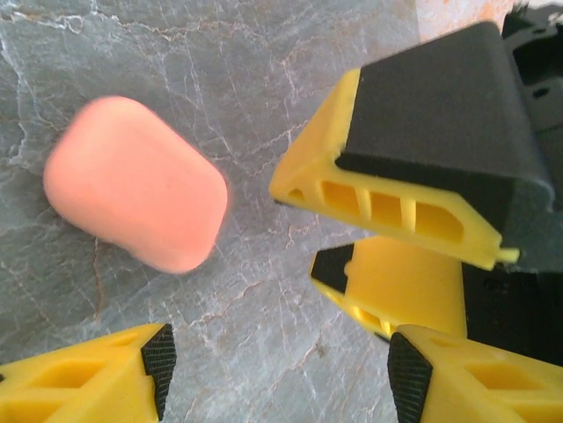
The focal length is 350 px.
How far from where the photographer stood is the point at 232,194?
0.541 feet

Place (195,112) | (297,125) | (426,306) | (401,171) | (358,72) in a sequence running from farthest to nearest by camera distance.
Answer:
(297,125) > (195,112) > (426,306) > (358,72) > (401,171)

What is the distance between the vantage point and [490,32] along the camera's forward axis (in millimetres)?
83

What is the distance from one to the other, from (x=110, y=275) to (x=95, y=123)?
1.96 inches

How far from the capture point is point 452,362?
0.224ft

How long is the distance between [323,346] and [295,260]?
0.059 meters

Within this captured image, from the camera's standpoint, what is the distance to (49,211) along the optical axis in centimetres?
10.4

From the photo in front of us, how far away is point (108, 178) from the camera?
0.101 metres

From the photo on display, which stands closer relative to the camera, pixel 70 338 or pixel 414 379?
pixel 414 379

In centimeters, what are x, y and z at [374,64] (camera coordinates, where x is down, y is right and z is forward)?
(-3.9, 2.6, 9.1)

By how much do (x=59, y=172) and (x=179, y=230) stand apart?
0.040 metres

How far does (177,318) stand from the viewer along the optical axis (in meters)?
0.134

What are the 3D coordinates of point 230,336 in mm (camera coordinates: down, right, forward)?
(55, -21, 154)

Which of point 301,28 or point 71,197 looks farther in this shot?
point 301,28

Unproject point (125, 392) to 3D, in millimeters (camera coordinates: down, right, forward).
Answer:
(35, -29, 66)

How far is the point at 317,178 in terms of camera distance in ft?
0.277

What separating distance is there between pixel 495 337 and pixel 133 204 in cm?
12.0

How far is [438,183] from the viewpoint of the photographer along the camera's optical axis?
0.209 feet

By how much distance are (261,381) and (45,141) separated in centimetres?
13.5

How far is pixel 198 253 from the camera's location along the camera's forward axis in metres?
0.125

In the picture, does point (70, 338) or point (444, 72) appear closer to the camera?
point (444, 72)

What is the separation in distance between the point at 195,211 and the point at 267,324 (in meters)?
0.079

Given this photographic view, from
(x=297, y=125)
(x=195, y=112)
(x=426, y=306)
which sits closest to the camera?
(x=426, y=306)
